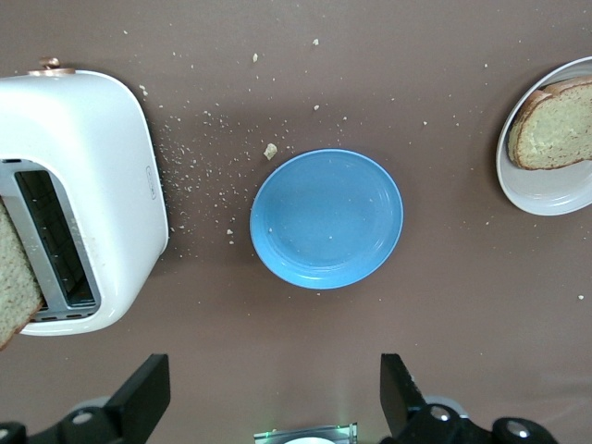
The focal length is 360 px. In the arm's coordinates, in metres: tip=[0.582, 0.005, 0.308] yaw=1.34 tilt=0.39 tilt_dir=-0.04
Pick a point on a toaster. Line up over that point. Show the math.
Toaster: at (80, 193)
Spot straight below the gripper: (270, 162)
Offset right in the image ≈ -0.148 m
Offset up in the image ≈ 0.030 m (as if seen from straight overhead; perspective puts the point's pixel below the landing spot)
Image right, in the arm's axes = (cos(yaw), sin(yaw)) = (cos(1.34), sin(1.34)) = (0.229, 0.973)
Image up, in the arm's axes = (-sin(yaw), cos(yaw)) = (-0.973, 0.229)
Move = offset right × image right + offset up × image up = -0.148 × (0.229, 0.973) + 0.030 × (-0.973, 0.229) = (-0.063, -0.137) m
Goal = tip + move = (0.582, 0.005) + (-0.063, -0.137) = (0.519, -0.132) m
Length of the move = √((-0.063)² + (-0.137)²) = 0.151 m
Lined up before moving (within 0.02 m)? 0.151 ≥ 0.02, so no
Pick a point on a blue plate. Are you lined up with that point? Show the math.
Blue plate: at (327, 210)
Spot straight below the gripper: (270, 162)
Offset right in the image ≈ 0.072 m
Offset up in the image ≈ -0.065 m
Image right, in the arm's axes = (cos(yaw), sin(yaw)) = (cos(1.34), sin(1.34)) = (0.229, 0.973)
Image up, in the arm's axes = (-sin(yaw), cos(yaw)) = (-0.973, 0.229)
Move = offset right × image right + offset up × image up = 0.072 × (0.229, 0.973) + (-0.065) × (-0.973, 0.229) = (0.080, 0.055) m
Goal = tip + move = (0.582, 0.005) + (0.080, 0.055) = (0.662, 0.060) m
Length of the move = √(0.080² + 0.055²) = 0.097 m
Lined up (within 0.02 m)? 0.097 ≥ 0.02, so no
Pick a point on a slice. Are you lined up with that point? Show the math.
Slice: at (551, 129)
Spot straight below the gripper: (270, 162)
Offset right in the image ≈ 0.339 m
Offset up in the image ≈ 0.036 m
Image right, in the arm's axes = (cos(yaw), sin(yaw)) = (cos(1.34), sin(1.34)) = (0.229, 0.973)
Image up, in the arm's axes = (-sin(yaw), cos(yaw)) = (-0.973, 0.229)
Move = offset right × image right + offset up × image up = 0.339 × (0.229, 0.973) + 0.036 × (-0.973, 0.229) = (0.043, 0.338) m
Goal = tip + move = (0.582, 0.005) + (0.043, 0.338) = (0.625, 0.343) m
Length of the move = √(0.043² + 0.338²) = 0.341 m
Lined up (within 0.02 m)? 0.341 ≥ 0.02, so no
